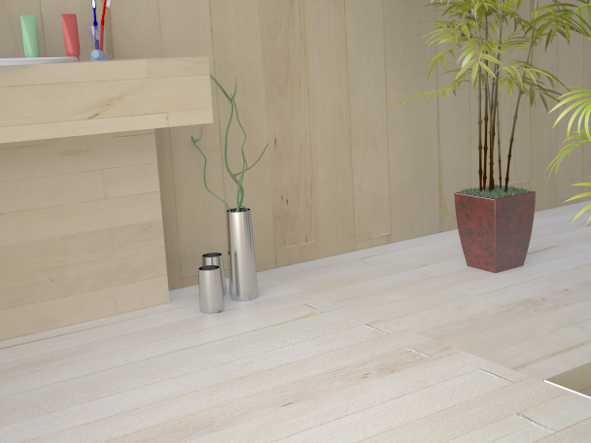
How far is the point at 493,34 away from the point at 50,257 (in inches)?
80.7

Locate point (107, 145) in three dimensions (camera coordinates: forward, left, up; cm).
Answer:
(262, 56, 23)

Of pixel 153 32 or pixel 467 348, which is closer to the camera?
pixel 467 348

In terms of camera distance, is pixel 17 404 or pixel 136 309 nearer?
pixel 17 404

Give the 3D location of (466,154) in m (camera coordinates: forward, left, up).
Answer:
(3.59, -0.72, 0.28)

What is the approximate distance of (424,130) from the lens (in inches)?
136

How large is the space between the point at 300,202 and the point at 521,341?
3.81 ft

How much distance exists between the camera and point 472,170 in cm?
363

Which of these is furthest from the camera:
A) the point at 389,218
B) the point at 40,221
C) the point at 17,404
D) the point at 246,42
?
the point at 389,218

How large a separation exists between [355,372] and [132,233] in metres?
0.93

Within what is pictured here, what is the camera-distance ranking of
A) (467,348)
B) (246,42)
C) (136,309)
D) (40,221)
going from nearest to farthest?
1. (467,348)
2. (40,221)
3. (136,309)
4. (246,42)

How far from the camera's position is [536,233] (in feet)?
11.3

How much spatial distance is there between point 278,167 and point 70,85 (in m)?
1.09

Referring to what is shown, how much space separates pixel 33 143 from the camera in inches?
98.6

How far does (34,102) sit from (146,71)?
11.4 inches

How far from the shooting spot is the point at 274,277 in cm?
303

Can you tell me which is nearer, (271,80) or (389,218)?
(271,80)

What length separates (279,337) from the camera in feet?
7.91

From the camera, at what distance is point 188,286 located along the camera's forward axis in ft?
9.78

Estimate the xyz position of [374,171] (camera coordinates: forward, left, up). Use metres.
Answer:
(3.34, -0.31, 0.20)

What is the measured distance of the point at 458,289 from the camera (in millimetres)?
2748

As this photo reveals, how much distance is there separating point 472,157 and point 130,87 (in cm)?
182

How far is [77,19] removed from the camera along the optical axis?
104 inches
